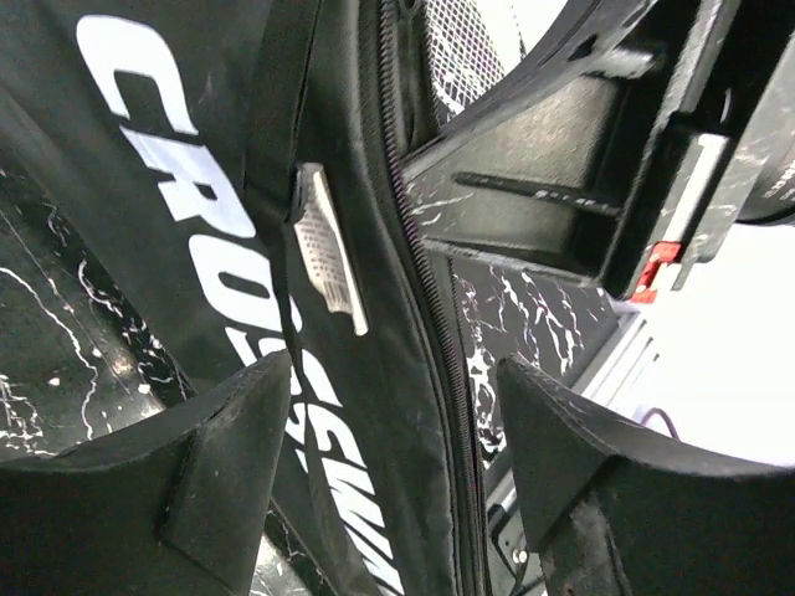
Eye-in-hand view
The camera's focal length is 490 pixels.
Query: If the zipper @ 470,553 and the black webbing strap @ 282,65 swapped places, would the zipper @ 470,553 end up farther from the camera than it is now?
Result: No.
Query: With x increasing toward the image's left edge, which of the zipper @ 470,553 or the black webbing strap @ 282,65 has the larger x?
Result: The black webbing strap.
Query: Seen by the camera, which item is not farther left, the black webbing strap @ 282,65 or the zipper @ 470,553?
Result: The zipper.
